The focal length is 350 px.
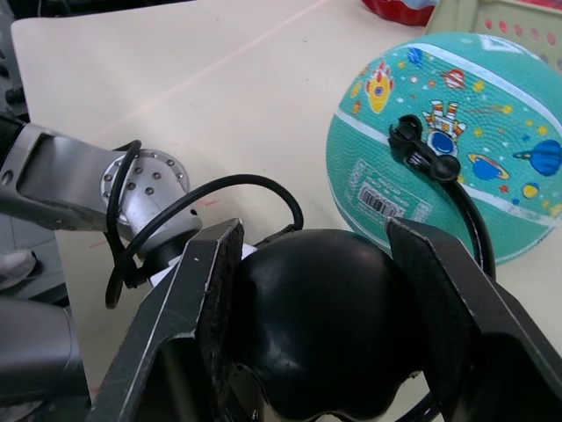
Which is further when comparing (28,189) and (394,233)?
(28,189)

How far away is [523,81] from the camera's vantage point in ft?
0.638

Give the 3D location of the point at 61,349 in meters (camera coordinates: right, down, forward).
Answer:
(-0.250, 0.160, 0.392)

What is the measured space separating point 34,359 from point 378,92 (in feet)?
1.414

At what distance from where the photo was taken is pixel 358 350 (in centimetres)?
6.9

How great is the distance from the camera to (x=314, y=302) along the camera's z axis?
0.240ft

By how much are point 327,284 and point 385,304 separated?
1.3 cm

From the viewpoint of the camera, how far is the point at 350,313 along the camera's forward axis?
0.072 metres

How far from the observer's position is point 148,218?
221 millimetres

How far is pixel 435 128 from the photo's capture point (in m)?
0.201

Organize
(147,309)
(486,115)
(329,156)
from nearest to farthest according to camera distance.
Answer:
1. (147,309)
2. (486,115)
3. (329,156)

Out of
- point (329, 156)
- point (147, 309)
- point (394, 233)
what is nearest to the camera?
point (147, 309)

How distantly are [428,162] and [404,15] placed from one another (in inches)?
21.43

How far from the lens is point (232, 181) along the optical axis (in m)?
0.211

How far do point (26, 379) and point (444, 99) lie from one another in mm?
476

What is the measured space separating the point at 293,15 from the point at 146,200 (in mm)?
543

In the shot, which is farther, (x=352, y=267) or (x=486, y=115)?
(x=486, y=115)

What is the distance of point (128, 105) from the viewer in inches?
16.87

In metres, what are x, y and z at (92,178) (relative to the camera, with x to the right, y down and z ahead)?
(-0.125, -0.021, 0.229)

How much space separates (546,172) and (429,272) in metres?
0.174

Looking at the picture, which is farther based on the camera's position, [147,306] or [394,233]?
[394,233]

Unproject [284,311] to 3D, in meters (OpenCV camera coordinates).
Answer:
(0.001, 0.021, 0.073)

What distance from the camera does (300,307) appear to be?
0.239ft
